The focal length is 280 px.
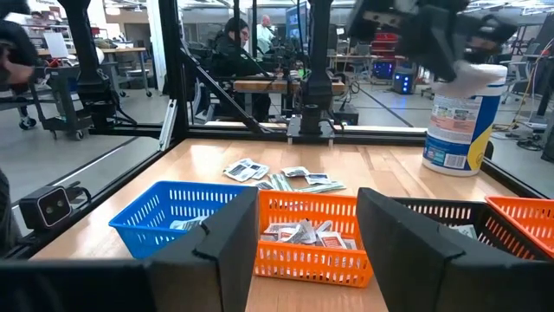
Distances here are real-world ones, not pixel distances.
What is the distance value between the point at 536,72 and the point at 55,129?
5.221 m

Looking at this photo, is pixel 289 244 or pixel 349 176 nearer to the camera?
pixel 289 244

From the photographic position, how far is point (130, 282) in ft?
0.119

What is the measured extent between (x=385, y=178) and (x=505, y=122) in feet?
11.335

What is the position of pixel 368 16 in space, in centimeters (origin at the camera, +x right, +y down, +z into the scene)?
(10.2, -15.3, 30.5)

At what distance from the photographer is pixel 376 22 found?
316 mm

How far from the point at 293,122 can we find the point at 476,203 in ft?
1.657

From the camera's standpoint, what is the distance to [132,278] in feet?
0.118

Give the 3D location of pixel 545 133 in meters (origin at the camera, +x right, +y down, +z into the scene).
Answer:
(2.371, -0.216, 2.442)

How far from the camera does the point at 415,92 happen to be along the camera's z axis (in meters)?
4.058

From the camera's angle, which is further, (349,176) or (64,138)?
(64,138)

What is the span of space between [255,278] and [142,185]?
1.045 ft

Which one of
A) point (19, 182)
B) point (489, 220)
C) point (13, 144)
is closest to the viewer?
point (489, 220)

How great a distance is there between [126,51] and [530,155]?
458.7cm

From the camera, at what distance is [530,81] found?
3103 mm

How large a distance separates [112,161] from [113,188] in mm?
2343

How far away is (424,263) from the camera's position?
0.210 feet

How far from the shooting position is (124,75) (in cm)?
410.9

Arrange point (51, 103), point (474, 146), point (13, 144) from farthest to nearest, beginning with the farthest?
point (51, 103) → point (13, 144) → point (474, 146)

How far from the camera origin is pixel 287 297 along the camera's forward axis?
0.289 m

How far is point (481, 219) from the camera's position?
358 millimetres

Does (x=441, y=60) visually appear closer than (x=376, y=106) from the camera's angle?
Yes

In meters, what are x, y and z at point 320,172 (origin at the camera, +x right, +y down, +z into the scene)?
(0.092, 0.030, 0.566)
